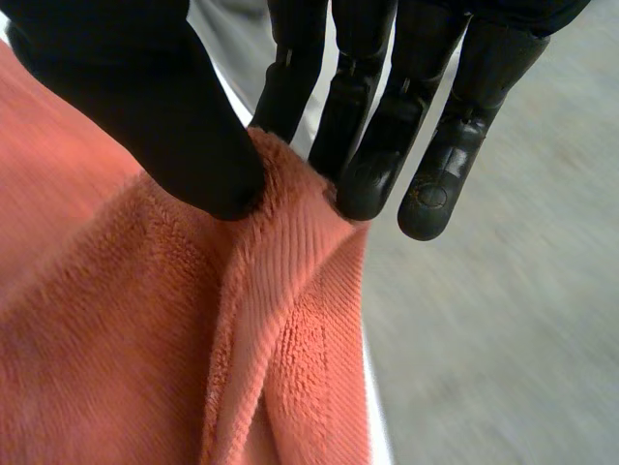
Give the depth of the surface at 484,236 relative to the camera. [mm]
Maybe 622 mm.
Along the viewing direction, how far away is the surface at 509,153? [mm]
Somewhere near 661 mm.
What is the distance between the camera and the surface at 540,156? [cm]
Around 63.1 cm.
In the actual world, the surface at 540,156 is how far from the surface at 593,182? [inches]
Somewhere around 3.5 in.
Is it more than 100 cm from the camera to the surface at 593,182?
No.
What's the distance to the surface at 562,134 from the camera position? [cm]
Looks like 62.8 cm.
